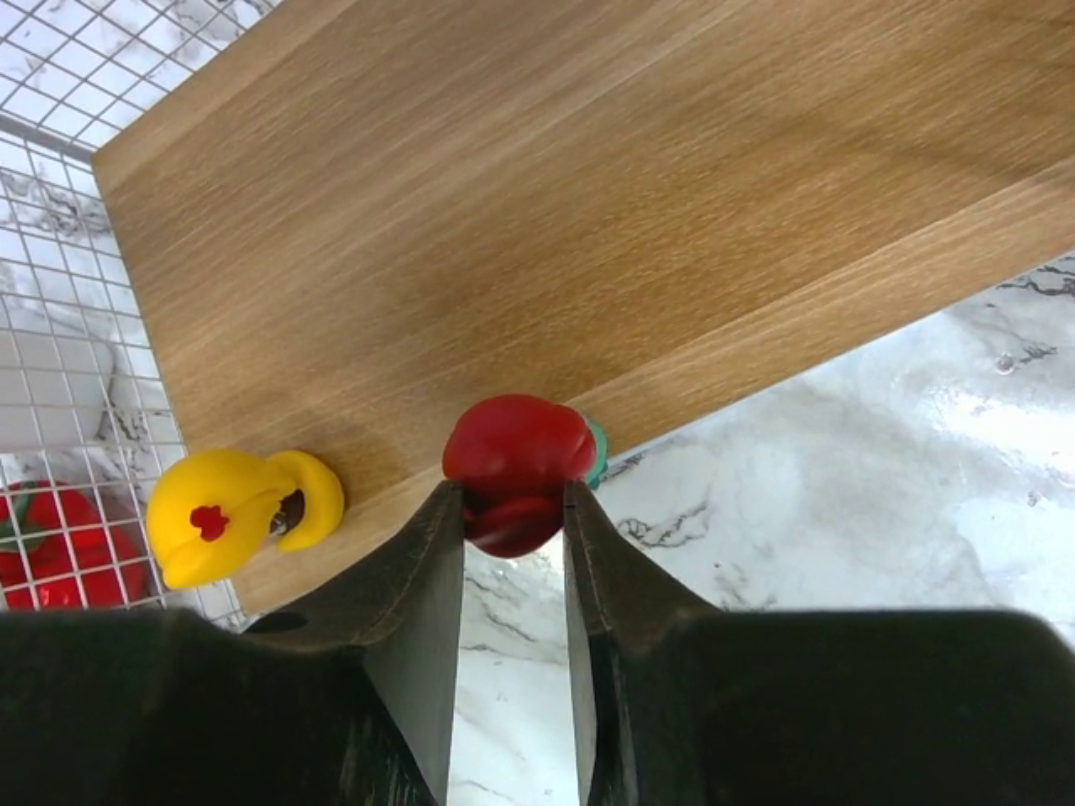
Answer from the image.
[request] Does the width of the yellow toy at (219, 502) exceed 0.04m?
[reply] No.
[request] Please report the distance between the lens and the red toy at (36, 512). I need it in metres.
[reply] 0.234m.
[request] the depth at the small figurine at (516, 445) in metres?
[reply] 0.145m.
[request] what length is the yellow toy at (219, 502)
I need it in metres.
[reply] 0.052m.
